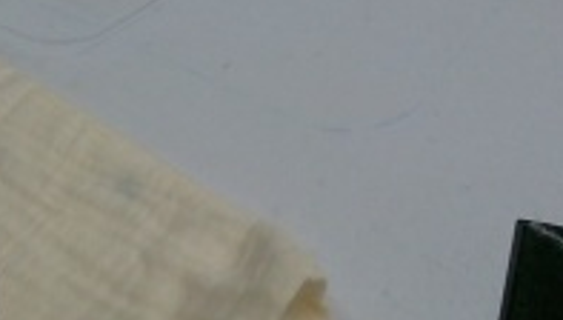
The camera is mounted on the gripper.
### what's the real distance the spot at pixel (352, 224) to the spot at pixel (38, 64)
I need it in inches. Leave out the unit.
6

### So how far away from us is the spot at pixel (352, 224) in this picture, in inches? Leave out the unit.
8

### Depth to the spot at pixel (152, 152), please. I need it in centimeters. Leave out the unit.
23

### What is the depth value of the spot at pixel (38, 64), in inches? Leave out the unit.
10

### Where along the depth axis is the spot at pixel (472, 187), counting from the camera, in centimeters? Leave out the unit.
23

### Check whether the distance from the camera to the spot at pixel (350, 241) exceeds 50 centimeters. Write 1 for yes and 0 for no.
0

